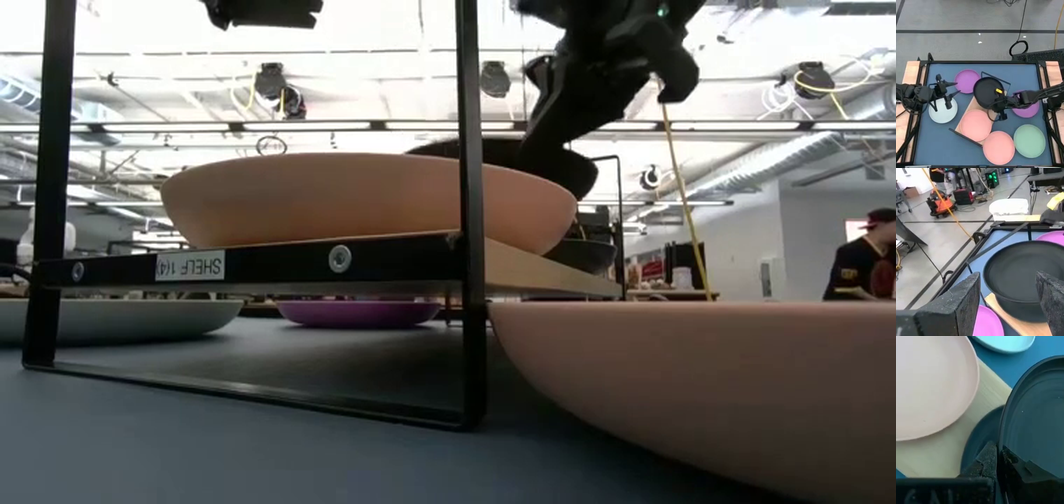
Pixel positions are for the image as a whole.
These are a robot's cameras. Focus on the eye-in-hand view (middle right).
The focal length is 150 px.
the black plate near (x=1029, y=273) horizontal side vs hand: right
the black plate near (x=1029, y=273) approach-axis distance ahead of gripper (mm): 210
